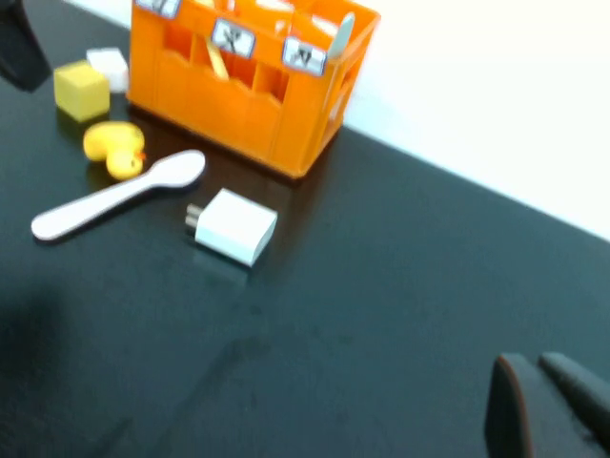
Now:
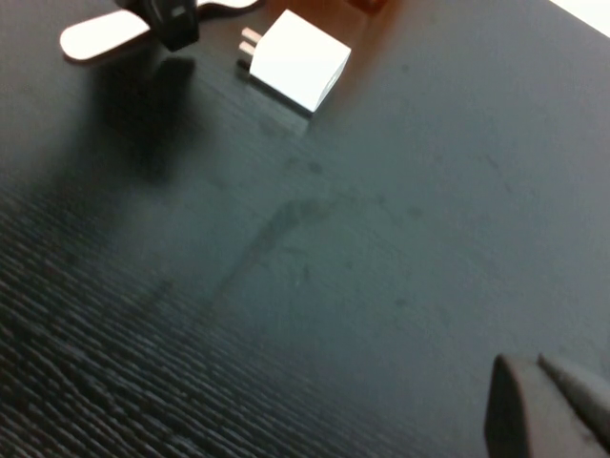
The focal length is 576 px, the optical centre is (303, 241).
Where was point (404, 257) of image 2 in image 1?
[340, 379]
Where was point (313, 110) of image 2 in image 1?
[250, 264]
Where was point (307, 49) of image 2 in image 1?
[241, 216]
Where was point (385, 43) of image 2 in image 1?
[308, 208]
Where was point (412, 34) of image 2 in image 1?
[329, 200]
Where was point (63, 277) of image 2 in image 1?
[33, 423]
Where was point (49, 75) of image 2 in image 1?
[23, 256]
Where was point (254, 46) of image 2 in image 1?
[197, 218]
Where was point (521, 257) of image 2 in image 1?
[443, 370]
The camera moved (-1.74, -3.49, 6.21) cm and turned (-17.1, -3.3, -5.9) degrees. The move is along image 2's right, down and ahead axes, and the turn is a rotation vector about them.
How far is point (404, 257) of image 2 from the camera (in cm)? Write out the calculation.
In image 1: (340, 379)
Lens distortion: small
Corrected for the turn = (340, 379) rotated by (17.1, 3.3, 5.9) degrees = (367, 210)
Shift in y = 210 - 257 = -47 px
Pixels from centre = 210 - 241 = -31 px
Depth = (focal length * move down - pixels from centre * move ahead) / shift = (576 * (-3.49) - (-31) * 6.21) / (-47) = (-2010.24 - (-192.51)) / (-47) = -1817.73 / (-47) = 38.7 cm
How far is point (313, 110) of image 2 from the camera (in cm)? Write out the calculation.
In image 1: (250, 264)
Lens distortion: small
Corrected for the turn = (250, 264) rotated by (17.1, 3.3, 5.9) degrees = (289, 85)
Shift in y = 85 - 110 = -25 px
Pixels from centre = 85 - 241 = -156 px
Depth = (focal length * move down - pixels from centre * move ahead) / shift = (576 * (-3.49) - (-156) * 6.21) / (-25) = (-2010.24 - (-968.76)) / (-25) = -1041.48 / (-25) = 41.7 cm
